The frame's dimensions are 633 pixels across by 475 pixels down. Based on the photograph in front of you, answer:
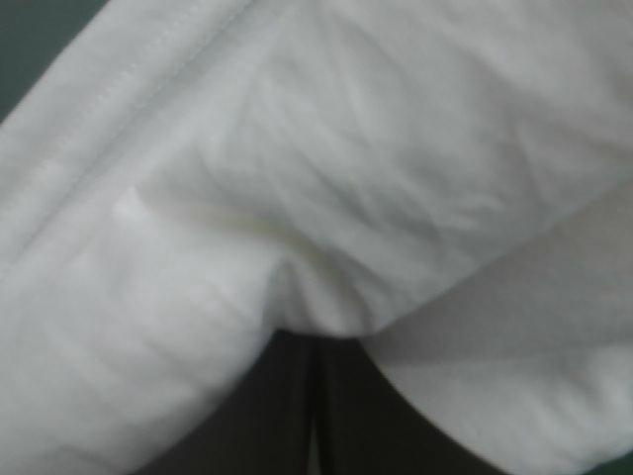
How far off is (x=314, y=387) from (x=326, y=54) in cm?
7.4

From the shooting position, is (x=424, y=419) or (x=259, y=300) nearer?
(x=424, y=419)

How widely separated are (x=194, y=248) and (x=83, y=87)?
4.2 centimetres

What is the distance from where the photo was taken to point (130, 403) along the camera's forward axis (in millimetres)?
104

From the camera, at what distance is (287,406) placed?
0.075 m

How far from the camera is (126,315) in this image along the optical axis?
10.5 cm

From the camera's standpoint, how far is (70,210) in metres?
0.109

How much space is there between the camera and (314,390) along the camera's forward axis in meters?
0.101

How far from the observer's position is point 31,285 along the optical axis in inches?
4.22

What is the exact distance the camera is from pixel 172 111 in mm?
110

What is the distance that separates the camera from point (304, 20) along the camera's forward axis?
0.114 meters

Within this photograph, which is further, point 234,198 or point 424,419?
point 234,198

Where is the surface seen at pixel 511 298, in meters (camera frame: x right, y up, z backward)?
(0.052, -0.022, -0.127)

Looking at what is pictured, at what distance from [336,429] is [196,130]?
0.071m

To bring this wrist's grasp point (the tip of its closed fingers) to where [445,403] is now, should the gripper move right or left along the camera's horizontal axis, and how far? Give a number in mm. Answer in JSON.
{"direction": "right", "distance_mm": 33}

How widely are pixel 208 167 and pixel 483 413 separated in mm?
93

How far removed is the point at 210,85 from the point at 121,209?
0.034 metres

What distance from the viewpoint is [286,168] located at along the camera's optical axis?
0.110 metres

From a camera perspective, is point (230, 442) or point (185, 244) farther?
point (185, 244)

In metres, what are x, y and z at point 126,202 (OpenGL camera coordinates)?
(-0.041, 0.002, -0.109)

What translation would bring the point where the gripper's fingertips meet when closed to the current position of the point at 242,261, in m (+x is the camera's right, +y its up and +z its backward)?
(-0.017, 0.021, 0.013)

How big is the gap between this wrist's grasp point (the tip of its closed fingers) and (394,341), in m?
0.020

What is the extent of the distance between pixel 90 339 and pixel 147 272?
0.061ft

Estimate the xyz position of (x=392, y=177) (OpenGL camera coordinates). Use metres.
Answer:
(0.018, 0.008, -0.112)
